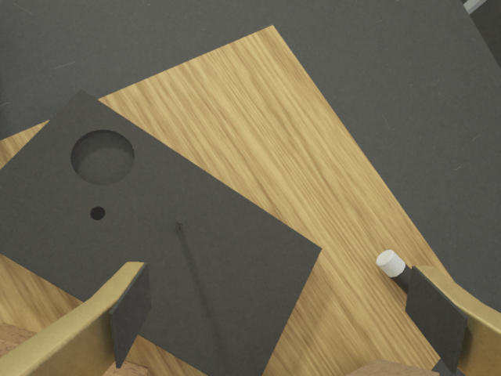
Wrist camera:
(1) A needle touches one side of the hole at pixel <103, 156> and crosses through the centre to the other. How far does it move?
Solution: About 4 centimetres
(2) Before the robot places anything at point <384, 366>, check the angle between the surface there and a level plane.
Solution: About 90 degrees
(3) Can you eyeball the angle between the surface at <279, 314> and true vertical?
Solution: About 90 degrees
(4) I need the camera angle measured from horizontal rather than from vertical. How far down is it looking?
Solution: About 69 degrees
